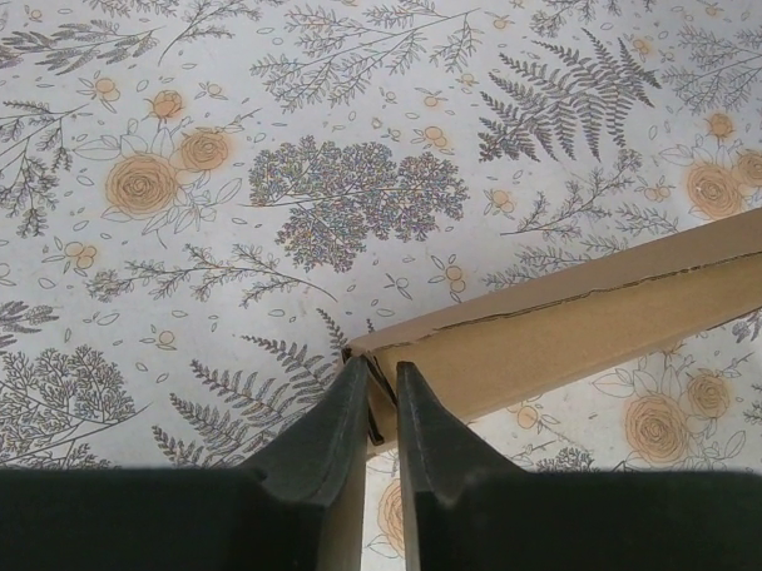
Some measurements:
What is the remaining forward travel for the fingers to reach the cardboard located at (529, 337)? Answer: 18 mm along the approach axis.
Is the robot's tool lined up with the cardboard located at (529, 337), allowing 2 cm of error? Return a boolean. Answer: False
